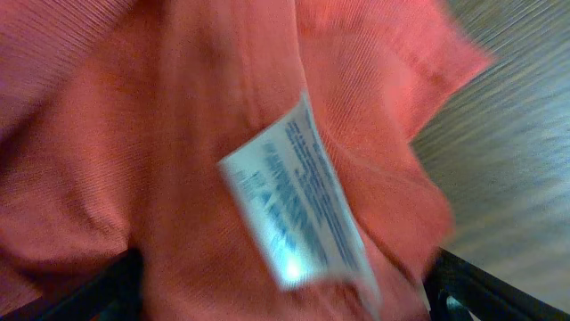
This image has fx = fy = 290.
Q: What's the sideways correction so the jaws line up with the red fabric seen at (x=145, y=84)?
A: The lateral shift required before the jaws line up with the red fabric seen at (x=145, y=84) is 2 inches to the left.
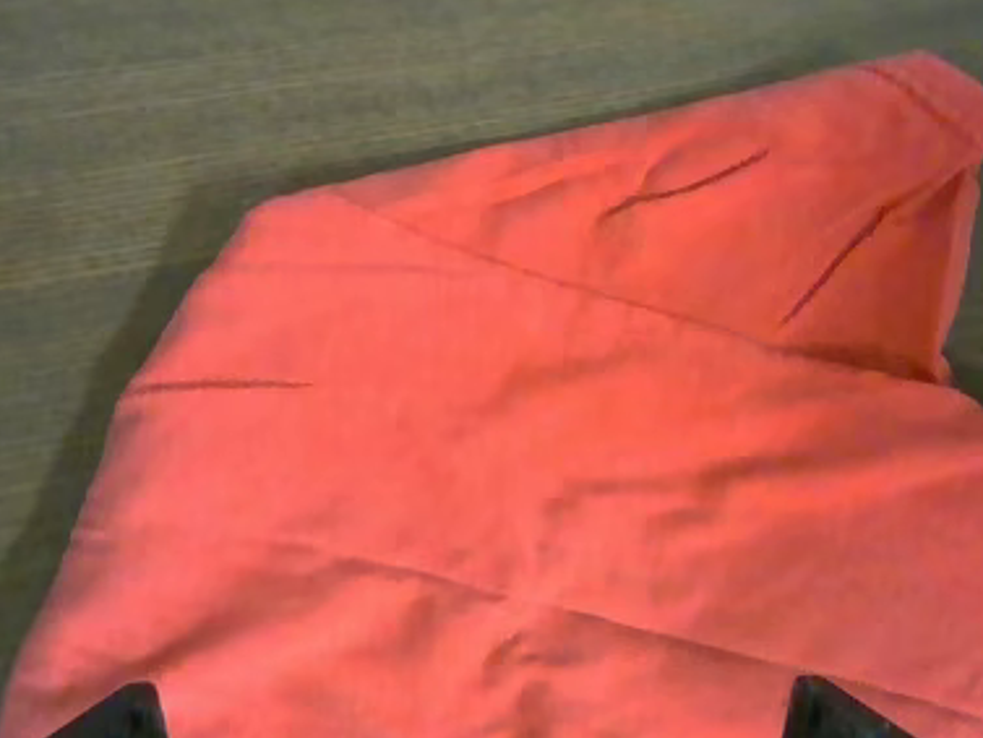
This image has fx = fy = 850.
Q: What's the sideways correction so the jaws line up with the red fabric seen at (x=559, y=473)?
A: The lateral shift required before the jaws line up with the red fabric seen at (x=559, y=473) is 1 inch to the right.
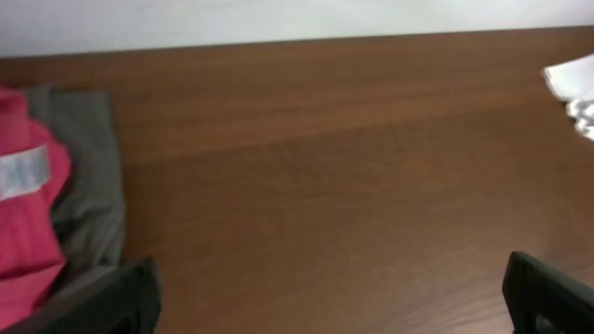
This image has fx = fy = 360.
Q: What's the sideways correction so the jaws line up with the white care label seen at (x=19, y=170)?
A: The lateral shift required before the jaws line up with the white care label seen at (x=19, y=170) is 9 inches to the left.
